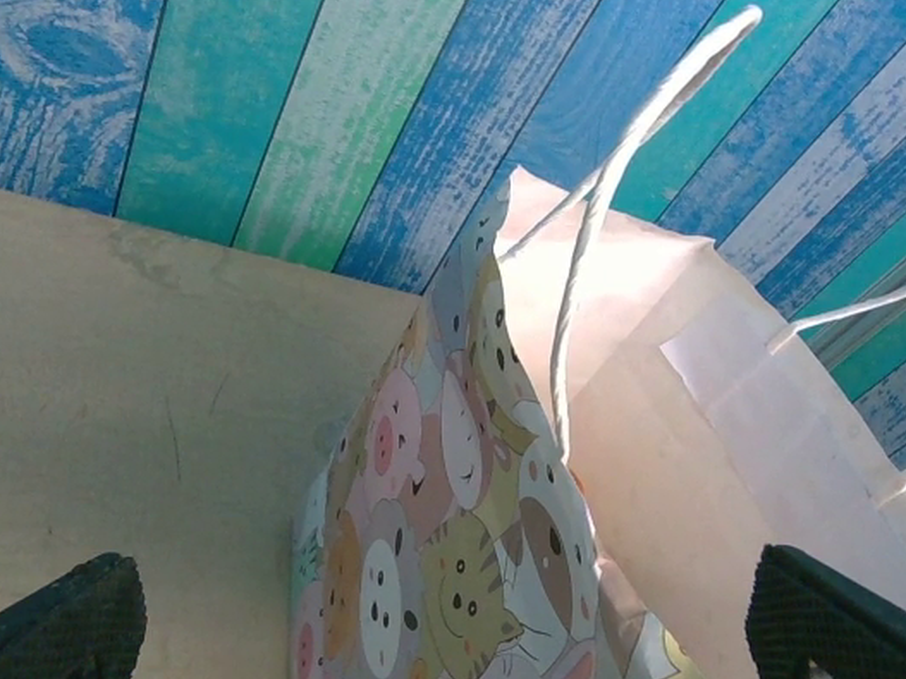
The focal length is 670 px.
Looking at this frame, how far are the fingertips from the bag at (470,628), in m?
0.11m

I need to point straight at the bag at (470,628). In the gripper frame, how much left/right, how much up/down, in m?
right 0.01m, down 0.09m

